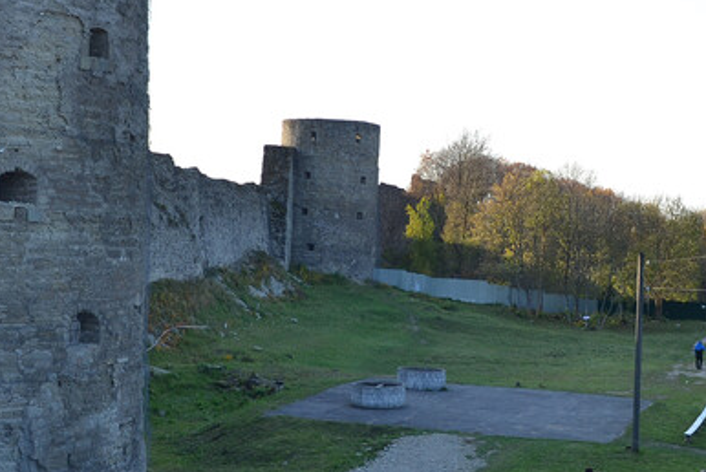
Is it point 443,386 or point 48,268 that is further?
point 443,386

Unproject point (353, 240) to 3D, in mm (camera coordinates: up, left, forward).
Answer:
(-227, -41, 56364)

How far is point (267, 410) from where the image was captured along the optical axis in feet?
85.0

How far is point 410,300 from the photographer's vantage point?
54403mm

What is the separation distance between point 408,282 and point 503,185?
8284mm

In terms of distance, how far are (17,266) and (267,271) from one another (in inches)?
1262

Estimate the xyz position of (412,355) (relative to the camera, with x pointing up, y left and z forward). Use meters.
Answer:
(-4.35, -2.16, 38.54)

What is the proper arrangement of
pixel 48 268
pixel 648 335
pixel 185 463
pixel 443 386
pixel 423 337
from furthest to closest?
pixel 648 335, pixel 423 337, pixel 443 386, pixel 185 463, pixel 48 268

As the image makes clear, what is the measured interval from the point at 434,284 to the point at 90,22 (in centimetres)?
5055

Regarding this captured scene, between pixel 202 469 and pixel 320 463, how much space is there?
8.49 feet

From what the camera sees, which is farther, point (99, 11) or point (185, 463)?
point (185, 463)

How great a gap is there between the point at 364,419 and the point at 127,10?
12.0 m

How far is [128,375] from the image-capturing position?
17.3m

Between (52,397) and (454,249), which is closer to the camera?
(52,397)

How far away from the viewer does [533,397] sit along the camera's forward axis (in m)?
29.0

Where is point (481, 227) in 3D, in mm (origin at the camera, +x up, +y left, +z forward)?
(499, -7472, 61123)

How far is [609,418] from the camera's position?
25945 millimetres

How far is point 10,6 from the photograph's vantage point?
15.2 m

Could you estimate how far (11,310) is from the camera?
50.4 ft

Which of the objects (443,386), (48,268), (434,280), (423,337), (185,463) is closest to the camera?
(48,268)

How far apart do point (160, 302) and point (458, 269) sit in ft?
143

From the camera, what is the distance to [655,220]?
2414 inches

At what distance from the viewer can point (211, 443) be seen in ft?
78.9
